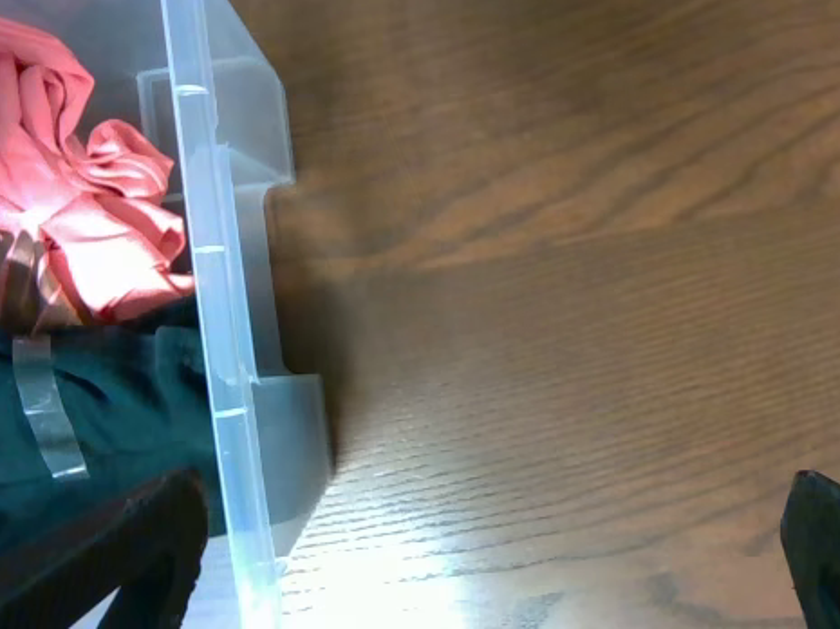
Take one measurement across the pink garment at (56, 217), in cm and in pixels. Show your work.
True size ≈ 12.8 cm
Endpoints: (56, 40), (56, 326)
Size in the image = 326 − 40 = 286 px
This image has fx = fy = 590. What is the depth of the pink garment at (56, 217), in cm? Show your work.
Depth = focal length × true size ÷ size in the image = 590 × 12.8 ÷ 286 = 26.4 cm
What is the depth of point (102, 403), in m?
0.23
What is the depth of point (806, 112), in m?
0.31
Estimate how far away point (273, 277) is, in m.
0.32
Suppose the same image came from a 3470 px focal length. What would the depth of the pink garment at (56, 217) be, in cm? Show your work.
Depth = focal length × true size ÷ size in the image = 3470 × 12.8 ÷ 286 = 155.3 cm
